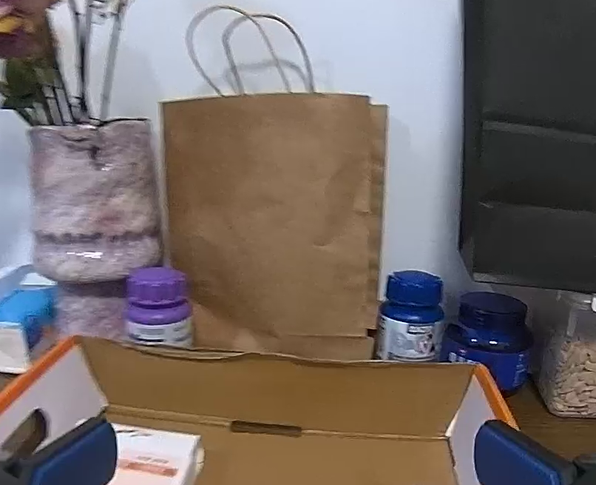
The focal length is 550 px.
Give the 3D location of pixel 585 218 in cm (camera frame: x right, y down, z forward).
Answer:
(22.8, -2.3, 39.5)

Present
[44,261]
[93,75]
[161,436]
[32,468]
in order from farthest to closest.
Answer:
1. [93,75]
2. [44,261]
3. [161,436]
4. [32,468]

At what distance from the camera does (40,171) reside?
1.532ft

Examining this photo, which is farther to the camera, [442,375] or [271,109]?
[271,109]

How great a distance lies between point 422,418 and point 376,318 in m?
0.127

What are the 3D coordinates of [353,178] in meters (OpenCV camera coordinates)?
(0.048, -0.056, 0.477)

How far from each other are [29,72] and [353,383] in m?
0.384

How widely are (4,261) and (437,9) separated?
23.39 inches

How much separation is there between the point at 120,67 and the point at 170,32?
0.068m

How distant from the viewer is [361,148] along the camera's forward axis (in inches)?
18.69

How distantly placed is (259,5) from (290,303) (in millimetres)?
297

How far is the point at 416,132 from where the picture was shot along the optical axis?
520 millimetres

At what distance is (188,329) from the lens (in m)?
0.491

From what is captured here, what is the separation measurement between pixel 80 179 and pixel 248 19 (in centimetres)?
22.9

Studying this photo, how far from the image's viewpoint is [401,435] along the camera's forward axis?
0.412m

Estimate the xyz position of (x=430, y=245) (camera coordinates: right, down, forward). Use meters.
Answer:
(0.133, 0.002, 0.541)

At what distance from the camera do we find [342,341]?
496 mm

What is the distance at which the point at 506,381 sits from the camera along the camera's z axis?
18.51 inches

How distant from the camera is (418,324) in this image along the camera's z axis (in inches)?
19.29

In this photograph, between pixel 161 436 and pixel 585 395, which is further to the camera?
pixel 585 395

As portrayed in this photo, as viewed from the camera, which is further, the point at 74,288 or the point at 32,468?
the point at 74,288

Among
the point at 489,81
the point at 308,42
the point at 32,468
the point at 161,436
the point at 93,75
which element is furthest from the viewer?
the point at 93,75

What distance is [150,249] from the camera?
519 mm
